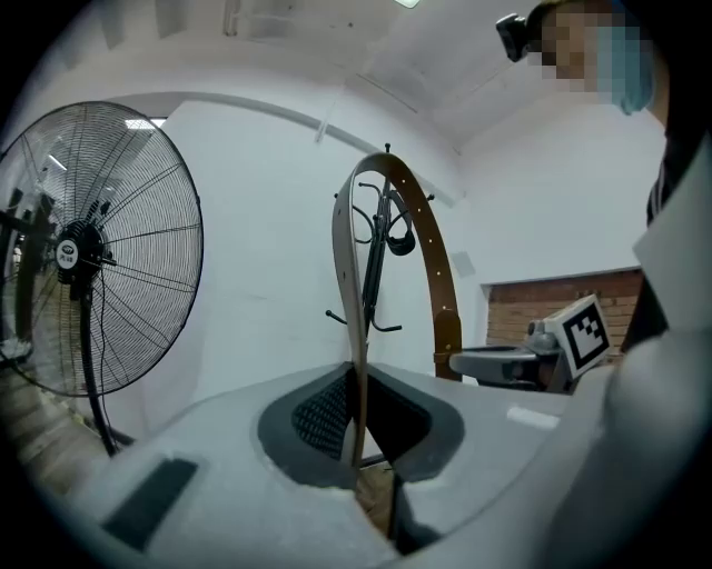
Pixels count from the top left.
How far is the spot at pixel (219,180) away from the spot at pixel (452,138), in millimetres? 2407
How far is the spot at pixel (275,341) away from the spot at pixel (256,302), in millimetres? 190
How far is the spot at pixel (229,189) away from the spot at pixel (342,347), in millimetres? 961
Depth estimate for the spot at pixel (219,180), please. Give it in millimetres. 611
Guess how far the spot at pixel (452,138) is from the lens. Give it in millimetres. 1507
